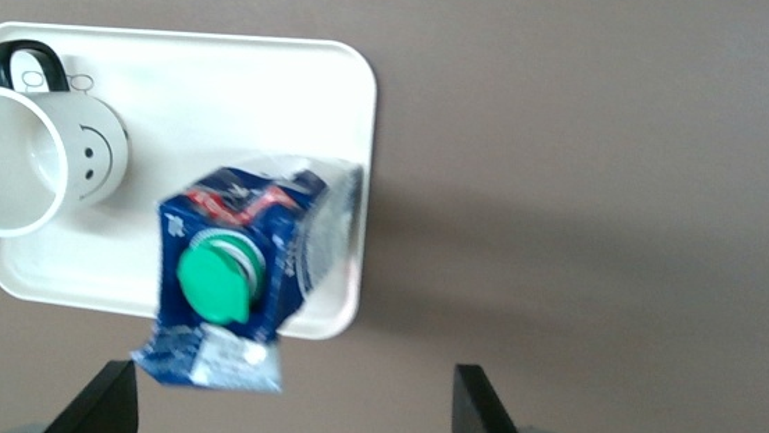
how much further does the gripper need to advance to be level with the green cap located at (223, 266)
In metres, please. 0.054 metres forward.
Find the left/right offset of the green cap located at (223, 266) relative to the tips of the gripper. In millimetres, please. I'd say 34 millimetres to the left.
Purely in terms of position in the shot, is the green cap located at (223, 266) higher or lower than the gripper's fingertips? The green cap located at (223, 266) is higher in the shot.
